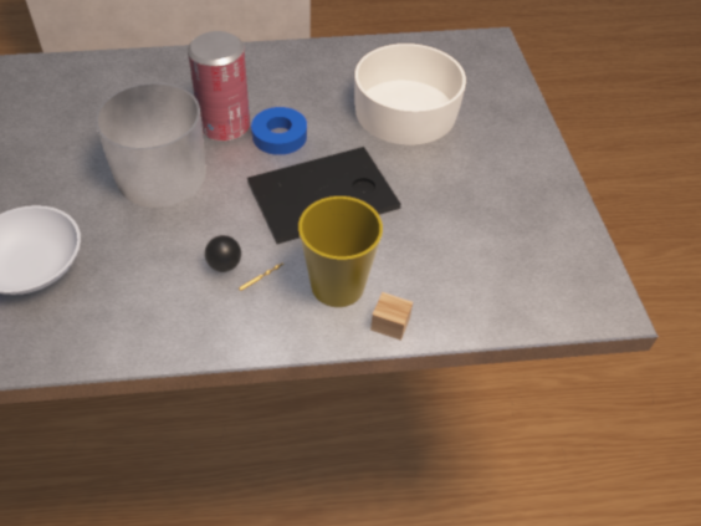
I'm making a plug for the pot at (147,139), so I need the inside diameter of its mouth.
around 110 millimeters
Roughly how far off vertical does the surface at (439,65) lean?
around 1 degree
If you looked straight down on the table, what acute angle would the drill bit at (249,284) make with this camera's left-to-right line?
around 40 degrees
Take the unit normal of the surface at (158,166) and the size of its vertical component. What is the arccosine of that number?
around 88 degrees
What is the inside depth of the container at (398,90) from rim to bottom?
around 54 millimeters
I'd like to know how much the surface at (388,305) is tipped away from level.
around 0 degrees
